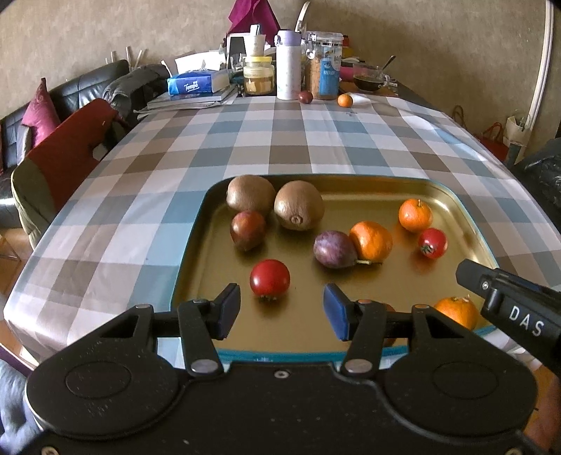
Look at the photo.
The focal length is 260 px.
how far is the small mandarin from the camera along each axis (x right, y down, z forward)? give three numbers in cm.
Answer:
(15.5, -31.5, 58.1)
